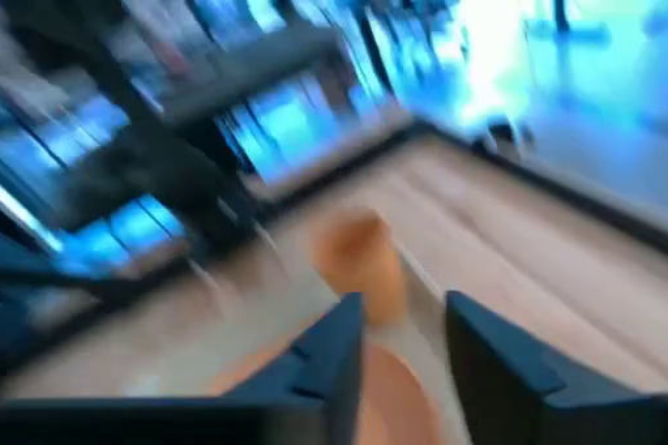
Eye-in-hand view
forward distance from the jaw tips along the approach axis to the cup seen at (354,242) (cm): 30
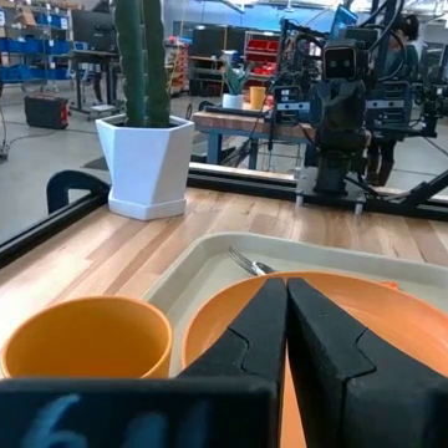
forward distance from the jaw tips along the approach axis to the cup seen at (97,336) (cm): 9
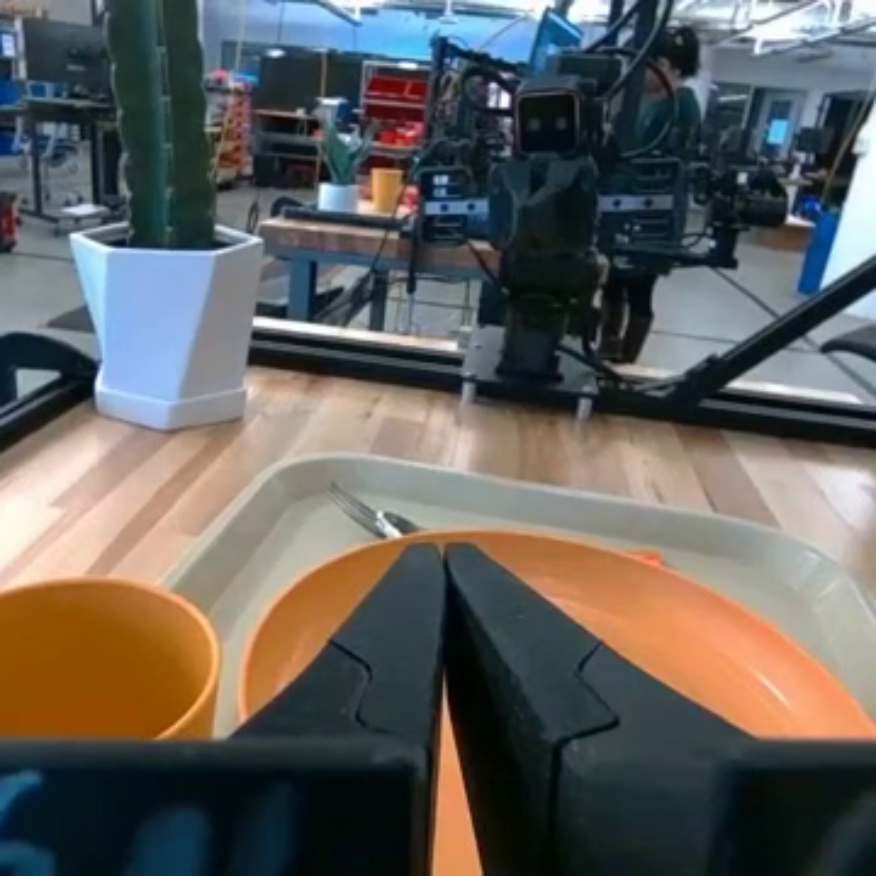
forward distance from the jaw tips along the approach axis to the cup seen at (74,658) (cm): 9
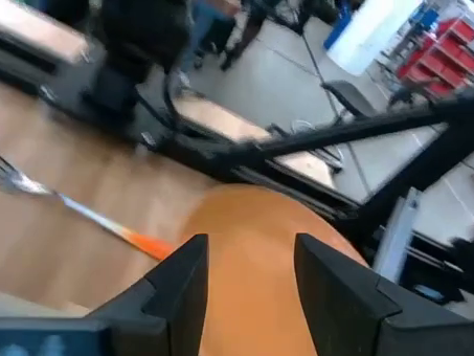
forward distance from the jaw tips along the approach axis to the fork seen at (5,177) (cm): 17
